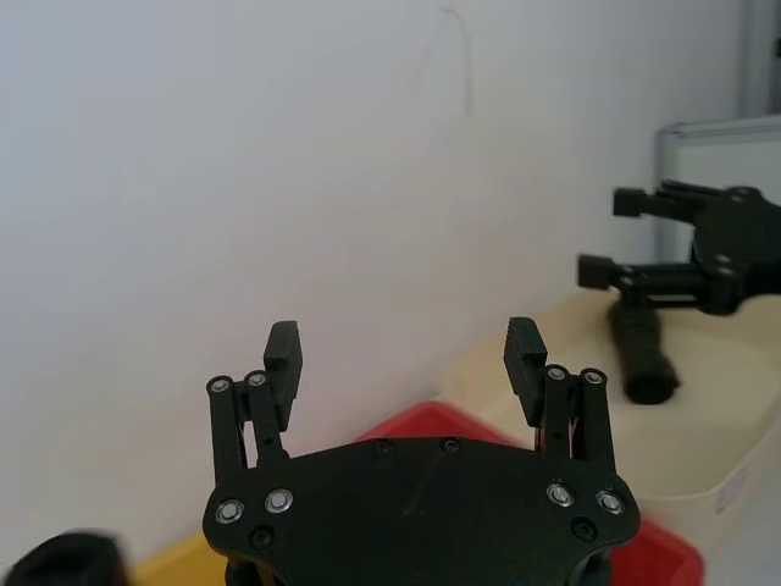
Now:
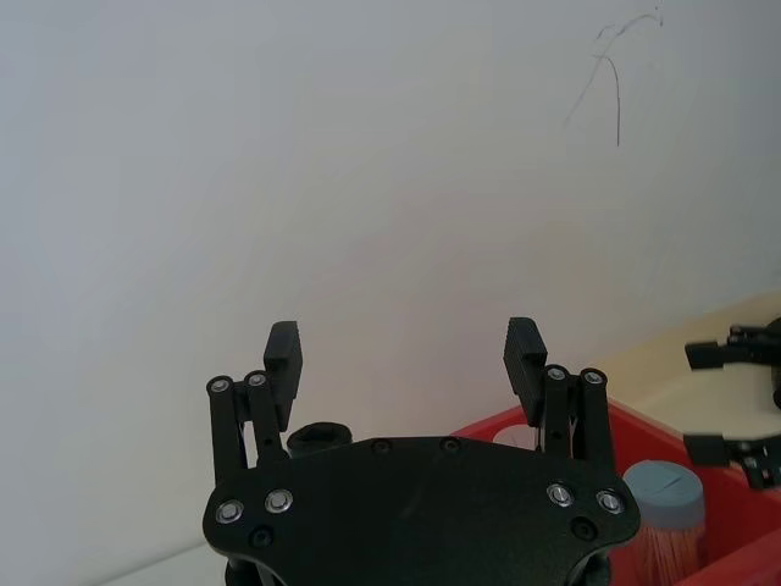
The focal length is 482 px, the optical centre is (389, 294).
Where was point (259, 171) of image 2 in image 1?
out of view
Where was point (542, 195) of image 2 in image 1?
[392, 172]
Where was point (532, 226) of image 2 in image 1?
[381, 208]
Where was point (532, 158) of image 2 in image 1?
[380, 125]
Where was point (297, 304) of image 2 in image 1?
[52, 319]
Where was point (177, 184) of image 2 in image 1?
out of view
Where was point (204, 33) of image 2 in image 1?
out of view
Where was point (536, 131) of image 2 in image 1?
[384, 92]
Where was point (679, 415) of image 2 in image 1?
hidden
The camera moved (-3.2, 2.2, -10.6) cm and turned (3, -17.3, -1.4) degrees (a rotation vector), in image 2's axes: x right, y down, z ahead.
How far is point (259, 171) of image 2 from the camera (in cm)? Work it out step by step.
Match in image 1: out of view, so can't triangulate
Depth ~ 44.6 cm
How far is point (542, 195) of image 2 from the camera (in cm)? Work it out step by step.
Match in image 1: (392, 172)
Lens distortion: small
Without the rotation = (392, 172) rotated by (-3, 17.3, 1.4) degrees = (544, 195)
Parallax in x = 544 - 542 = 2 px, too small to triangulate
Depth ~ 56.7 cm
